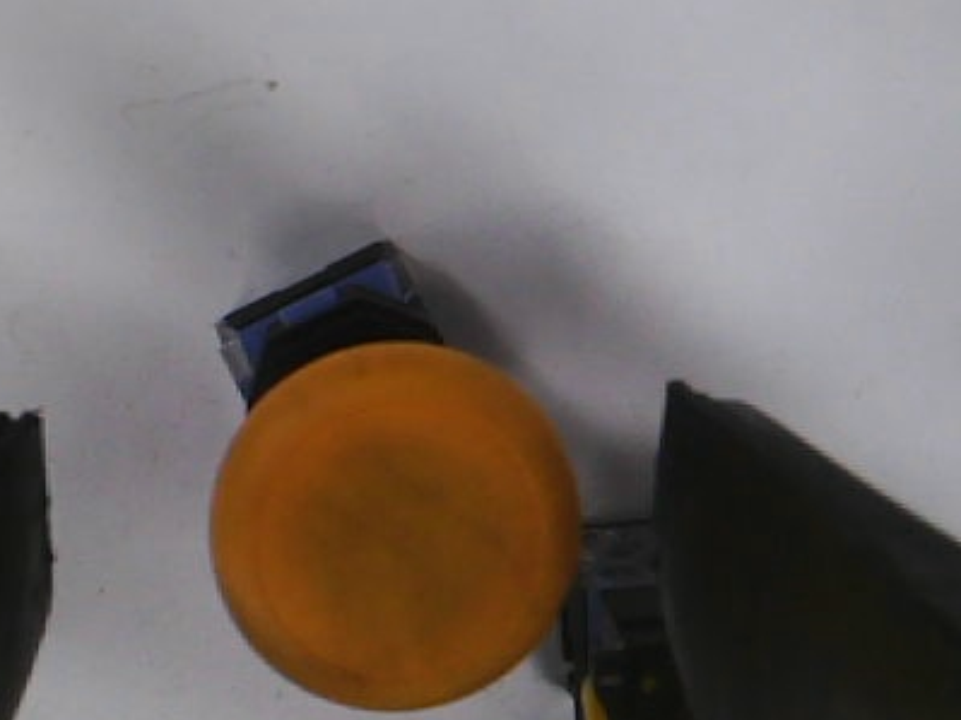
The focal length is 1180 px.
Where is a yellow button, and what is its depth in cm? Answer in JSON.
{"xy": [398, 518], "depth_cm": 11.9}
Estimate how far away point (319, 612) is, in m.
0.119
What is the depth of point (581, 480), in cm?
19.8
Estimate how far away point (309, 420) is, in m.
0.120
